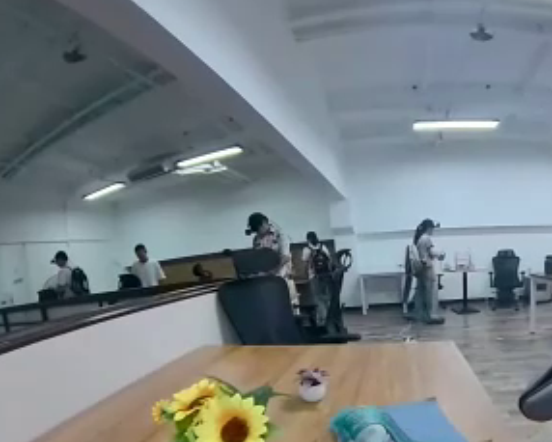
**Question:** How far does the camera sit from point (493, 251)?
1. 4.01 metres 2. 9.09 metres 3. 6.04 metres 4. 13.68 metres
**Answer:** 1.

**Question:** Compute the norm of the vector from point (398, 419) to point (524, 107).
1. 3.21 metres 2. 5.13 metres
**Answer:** 2.

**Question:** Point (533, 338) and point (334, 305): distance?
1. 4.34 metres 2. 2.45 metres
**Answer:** 2.

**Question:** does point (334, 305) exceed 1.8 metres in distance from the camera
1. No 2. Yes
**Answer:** 2.

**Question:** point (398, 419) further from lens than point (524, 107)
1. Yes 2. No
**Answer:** 2.

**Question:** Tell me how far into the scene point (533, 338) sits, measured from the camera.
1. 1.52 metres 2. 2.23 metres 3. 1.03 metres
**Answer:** 2.

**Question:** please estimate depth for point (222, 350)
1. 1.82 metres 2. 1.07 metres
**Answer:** 2.

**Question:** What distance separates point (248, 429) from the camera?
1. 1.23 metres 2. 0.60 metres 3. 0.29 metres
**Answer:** 3.

